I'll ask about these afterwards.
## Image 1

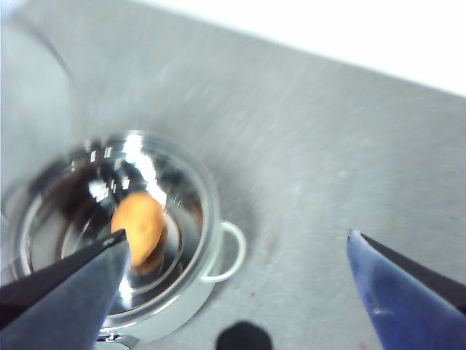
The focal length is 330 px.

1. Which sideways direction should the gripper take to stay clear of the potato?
Right.
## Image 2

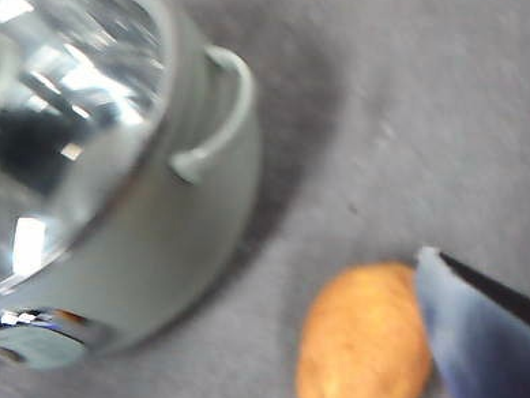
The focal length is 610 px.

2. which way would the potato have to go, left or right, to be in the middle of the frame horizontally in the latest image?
Left.
